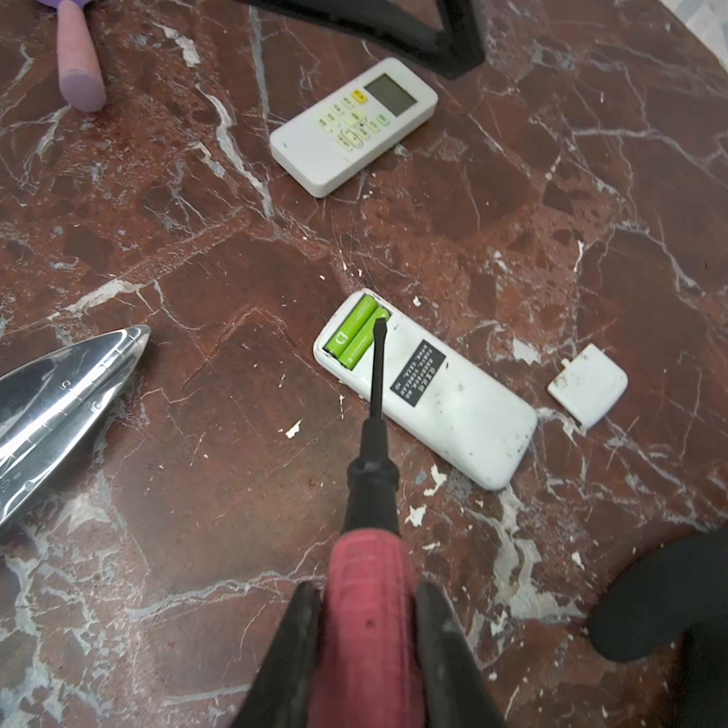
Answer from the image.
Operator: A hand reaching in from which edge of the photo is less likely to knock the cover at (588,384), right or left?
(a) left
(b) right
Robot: (a)
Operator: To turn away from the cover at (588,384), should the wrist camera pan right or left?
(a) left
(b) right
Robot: (a)
